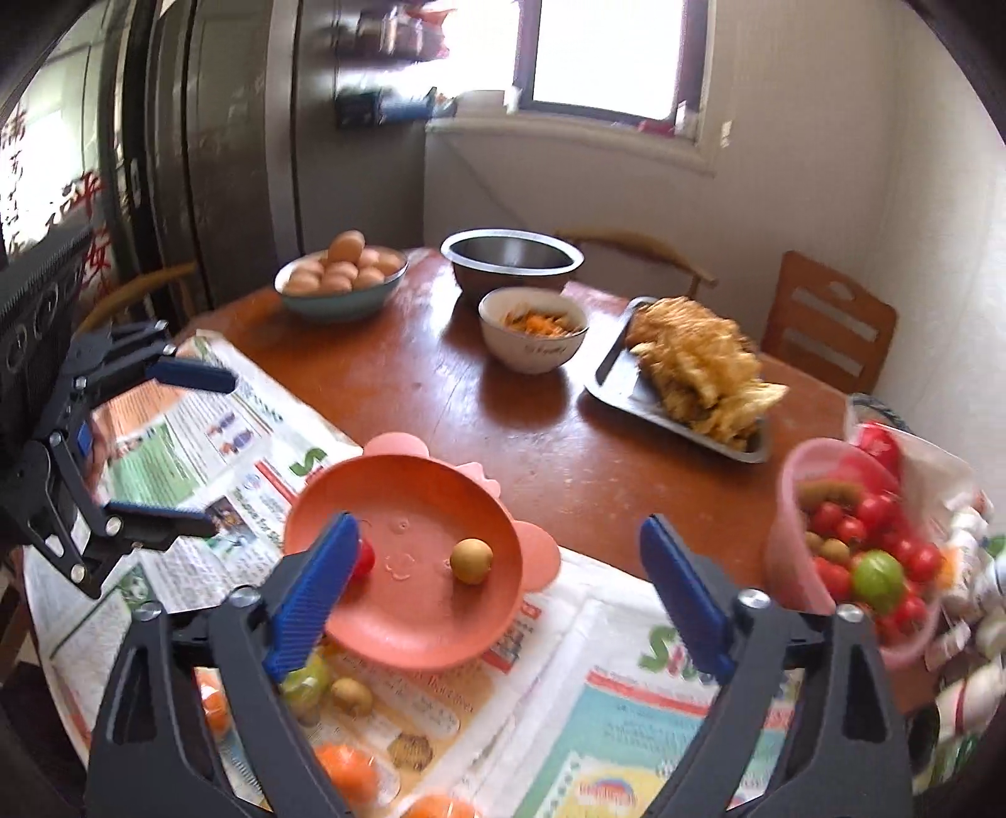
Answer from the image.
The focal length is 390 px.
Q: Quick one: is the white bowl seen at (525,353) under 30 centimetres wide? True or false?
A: True.
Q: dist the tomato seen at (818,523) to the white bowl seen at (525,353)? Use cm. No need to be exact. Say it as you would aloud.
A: Thirty-one centimetres.
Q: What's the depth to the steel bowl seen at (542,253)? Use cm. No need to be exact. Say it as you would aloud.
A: Fifty-four centimetres.
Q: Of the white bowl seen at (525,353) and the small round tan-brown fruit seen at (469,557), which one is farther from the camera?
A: The white bowl.
